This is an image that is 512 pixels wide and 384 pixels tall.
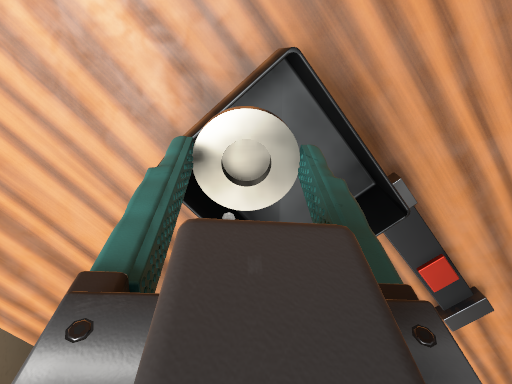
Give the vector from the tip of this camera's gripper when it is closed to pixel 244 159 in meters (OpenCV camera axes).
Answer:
(-0.001, 0.003, 0.003)

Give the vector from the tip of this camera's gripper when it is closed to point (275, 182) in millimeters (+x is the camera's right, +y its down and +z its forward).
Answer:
(16, 16, 1)

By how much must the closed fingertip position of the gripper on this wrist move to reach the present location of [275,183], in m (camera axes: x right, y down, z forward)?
(0.017, 0.017, 0.001)

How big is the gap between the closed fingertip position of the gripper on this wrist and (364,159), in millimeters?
216

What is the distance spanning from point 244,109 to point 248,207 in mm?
57

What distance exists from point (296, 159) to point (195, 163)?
5.6cm

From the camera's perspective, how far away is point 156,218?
0.326ft

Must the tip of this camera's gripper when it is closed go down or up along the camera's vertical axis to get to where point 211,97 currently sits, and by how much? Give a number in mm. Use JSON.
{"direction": "up", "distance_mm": 90}

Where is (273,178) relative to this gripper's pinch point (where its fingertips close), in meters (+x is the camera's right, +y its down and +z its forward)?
(0.015, 0.014, 0.000)

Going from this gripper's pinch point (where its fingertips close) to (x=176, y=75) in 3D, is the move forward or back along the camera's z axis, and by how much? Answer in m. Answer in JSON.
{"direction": "forward", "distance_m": 0.166}

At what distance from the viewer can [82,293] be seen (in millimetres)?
61

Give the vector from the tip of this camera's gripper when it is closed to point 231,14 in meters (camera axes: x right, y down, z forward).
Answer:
(-0.021, -0.167, 0.143)

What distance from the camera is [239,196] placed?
0.171 meters

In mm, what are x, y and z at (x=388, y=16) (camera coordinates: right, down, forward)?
(144, -191, 317)

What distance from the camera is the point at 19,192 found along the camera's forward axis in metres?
0.386

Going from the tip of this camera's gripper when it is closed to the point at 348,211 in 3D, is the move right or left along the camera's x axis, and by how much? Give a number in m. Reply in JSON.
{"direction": "right", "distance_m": 0.041}

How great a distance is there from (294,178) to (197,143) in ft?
0.189

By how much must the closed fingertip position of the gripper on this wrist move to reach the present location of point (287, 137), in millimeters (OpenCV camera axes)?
(22, -8, -10)

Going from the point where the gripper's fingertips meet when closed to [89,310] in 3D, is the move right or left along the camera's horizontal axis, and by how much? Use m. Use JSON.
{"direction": "left", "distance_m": 0.028}

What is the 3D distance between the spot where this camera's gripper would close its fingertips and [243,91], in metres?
0.113
